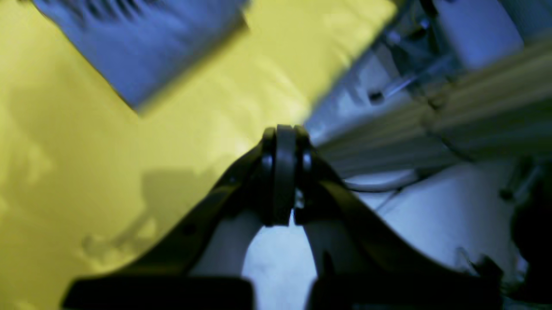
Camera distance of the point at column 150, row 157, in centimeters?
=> 21.7 cm.
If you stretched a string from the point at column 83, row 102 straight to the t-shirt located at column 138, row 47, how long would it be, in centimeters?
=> 7.3 cm.
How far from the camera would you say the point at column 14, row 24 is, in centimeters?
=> 20.0 cm.
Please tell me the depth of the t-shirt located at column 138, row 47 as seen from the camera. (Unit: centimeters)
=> 22.9 cm.
